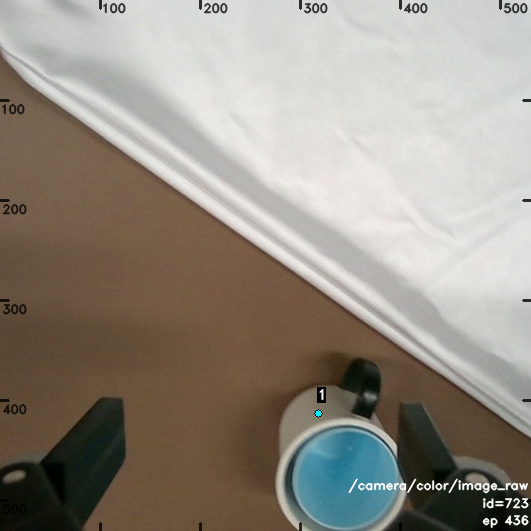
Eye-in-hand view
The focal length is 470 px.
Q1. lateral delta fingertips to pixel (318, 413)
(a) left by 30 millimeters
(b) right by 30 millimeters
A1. (b) right by 30 millimeters

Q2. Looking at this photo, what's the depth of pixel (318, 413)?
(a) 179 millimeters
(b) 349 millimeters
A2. (b) 349 millimeters

